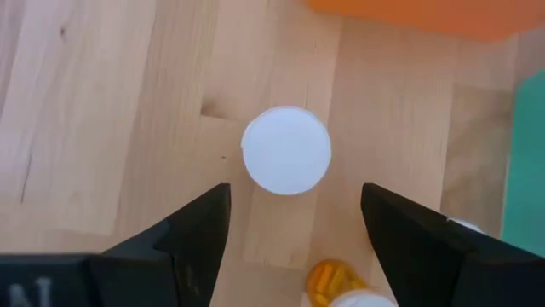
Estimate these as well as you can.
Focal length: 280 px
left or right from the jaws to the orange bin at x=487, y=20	right
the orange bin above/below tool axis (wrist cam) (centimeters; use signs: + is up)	7.6
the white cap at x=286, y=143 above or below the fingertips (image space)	above
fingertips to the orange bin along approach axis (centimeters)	11.3
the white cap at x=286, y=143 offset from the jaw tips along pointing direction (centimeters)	2.5
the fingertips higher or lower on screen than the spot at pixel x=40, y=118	lower
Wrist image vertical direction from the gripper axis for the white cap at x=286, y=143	up
